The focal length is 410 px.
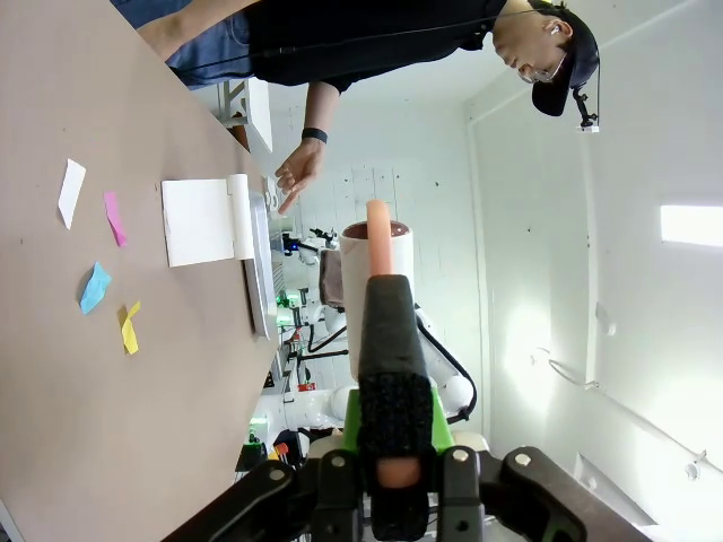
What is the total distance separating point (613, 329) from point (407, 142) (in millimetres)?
2656

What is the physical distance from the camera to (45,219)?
0.696ft

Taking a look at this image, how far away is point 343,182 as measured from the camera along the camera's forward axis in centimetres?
393.4

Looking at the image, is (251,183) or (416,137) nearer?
(251,183)

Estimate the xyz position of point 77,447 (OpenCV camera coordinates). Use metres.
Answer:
(-0.192, 0.115, 0.213)

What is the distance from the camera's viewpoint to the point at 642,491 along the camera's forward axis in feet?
5.71

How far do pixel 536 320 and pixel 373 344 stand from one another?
327.5 cm

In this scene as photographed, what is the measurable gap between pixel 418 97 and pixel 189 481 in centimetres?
408.6

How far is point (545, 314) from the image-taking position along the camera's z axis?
9.591ft

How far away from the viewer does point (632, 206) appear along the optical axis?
74.47 inches

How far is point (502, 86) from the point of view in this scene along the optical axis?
3.18m

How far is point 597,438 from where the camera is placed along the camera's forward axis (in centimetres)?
224.3

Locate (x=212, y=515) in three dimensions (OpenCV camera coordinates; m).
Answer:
(-0.032, 0.051, 0.074)

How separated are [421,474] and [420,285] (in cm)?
396.3

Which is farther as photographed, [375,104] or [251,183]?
[375,104]

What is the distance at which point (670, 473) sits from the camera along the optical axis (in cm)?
153.5

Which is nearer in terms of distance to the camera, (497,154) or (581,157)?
(581,157)
